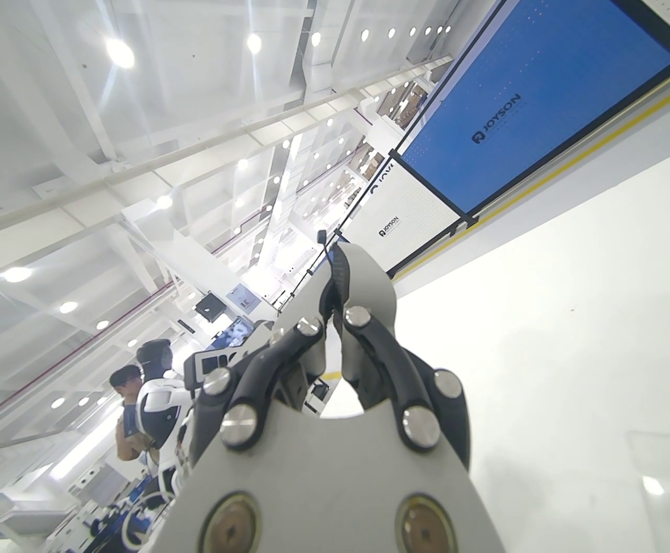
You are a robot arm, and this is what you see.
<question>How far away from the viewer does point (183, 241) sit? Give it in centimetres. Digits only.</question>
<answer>426.9</answer>
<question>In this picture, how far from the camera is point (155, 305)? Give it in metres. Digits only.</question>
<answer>5.247</answer>
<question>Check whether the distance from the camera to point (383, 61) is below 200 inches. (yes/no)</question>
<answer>no</answer>
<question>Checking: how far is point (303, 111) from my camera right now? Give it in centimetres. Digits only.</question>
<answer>551.4</answer>
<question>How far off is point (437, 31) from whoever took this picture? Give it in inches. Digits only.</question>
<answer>267.1</answer>
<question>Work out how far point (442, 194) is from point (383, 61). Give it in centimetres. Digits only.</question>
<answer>659.1</answer>
